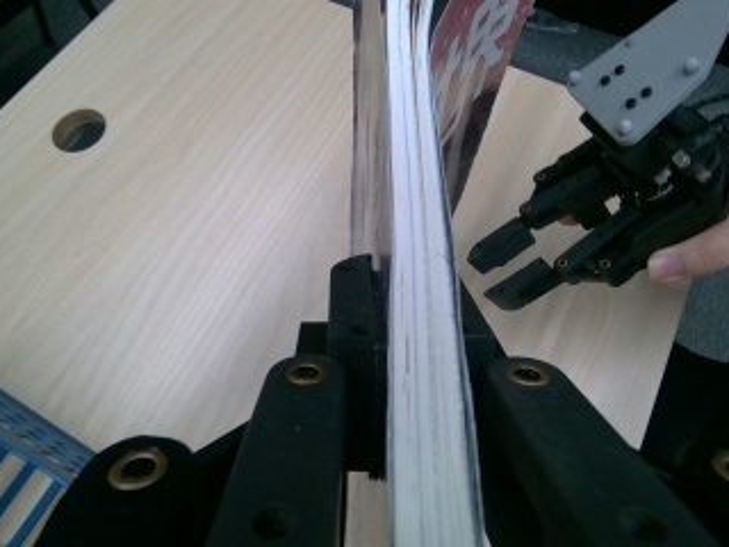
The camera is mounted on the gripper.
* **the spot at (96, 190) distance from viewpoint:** 16in.
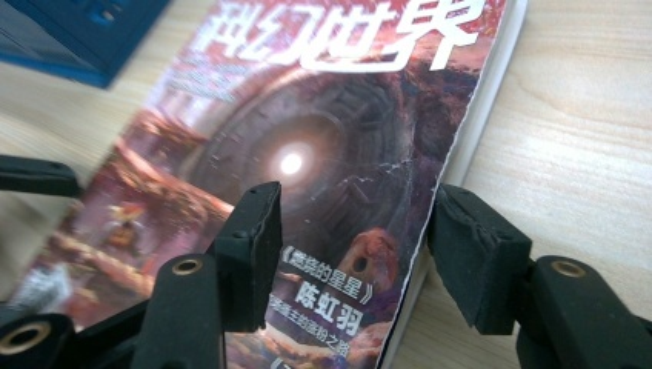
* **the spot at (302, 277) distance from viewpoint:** 5in.
